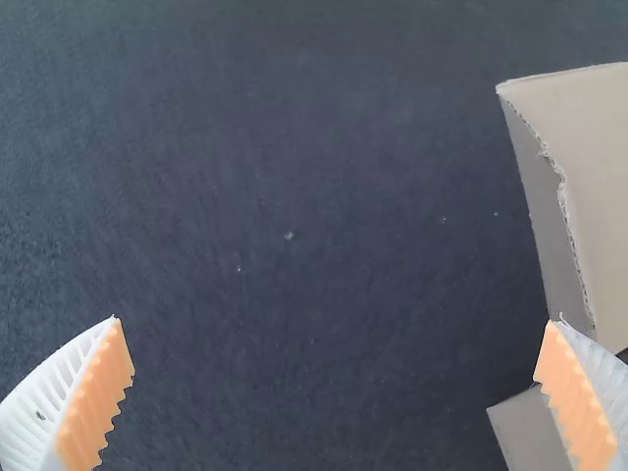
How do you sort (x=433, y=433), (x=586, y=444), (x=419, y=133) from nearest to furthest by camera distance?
(x=586, y=444), (x=433, y=433), (x=419, y=133)

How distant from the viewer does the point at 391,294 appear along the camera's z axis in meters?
0.31

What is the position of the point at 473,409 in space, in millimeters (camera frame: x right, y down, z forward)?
(77, 94, 290)

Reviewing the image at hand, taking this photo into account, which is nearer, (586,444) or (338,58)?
(586,444)

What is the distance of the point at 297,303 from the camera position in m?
0.31

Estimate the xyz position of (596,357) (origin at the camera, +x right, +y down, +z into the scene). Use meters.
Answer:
(0.057, 0.025, 0.104)

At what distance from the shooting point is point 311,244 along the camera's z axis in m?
0.32

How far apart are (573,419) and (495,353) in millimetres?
208

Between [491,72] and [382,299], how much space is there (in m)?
0.20

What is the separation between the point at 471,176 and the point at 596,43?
0.22m

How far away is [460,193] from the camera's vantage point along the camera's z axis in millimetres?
342

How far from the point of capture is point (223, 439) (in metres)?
0.28

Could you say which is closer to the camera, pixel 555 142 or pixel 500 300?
pixel 555 142

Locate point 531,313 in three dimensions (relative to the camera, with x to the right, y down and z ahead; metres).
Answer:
(0.119, 0.042, 0.314)

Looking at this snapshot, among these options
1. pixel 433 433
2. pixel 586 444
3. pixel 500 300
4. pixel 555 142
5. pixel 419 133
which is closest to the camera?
pixel 586 444

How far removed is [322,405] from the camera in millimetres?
287

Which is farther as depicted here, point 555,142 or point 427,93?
point 427,93

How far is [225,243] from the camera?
1.051 ft

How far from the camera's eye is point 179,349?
29.4cm

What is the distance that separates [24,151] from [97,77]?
84 mm

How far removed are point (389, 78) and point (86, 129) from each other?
0.23 m

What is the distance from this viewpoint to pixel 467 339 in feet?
1.00

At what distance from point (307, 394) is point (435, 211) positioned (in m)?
0.14
